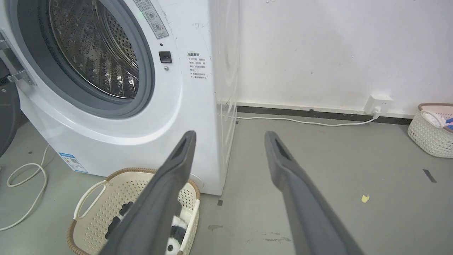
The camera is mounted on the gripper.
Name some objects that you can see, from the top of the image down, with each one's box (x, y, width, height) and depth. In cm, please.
1. white washing machine: [0, 0, 240, 195]; 55.9 cm
2. white power socket: [364, 95, 29, 20]; 79.5 cm
3. white power cord: [237, 107, 144, 20]; 81.4 cm
4. beige laundry basket: [67, 168, 133, 87]; 42.9 cm

